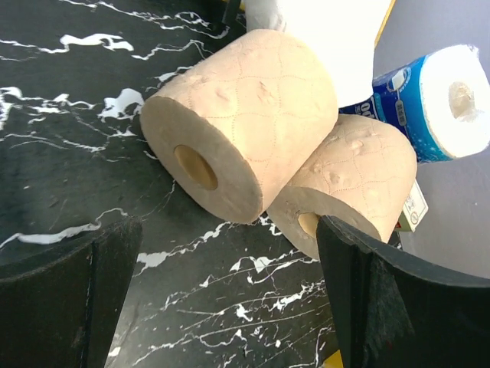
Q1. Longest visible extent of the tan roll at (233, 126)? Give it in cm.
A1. I'd put the tan roll at (233, 126) at 14.3 cm.

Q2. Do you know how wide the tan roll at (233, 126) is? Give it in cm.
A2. Close to 9.7 cm.

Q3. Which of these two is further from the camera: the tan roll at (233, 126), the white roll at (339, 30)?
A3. The farther one is the white roll.

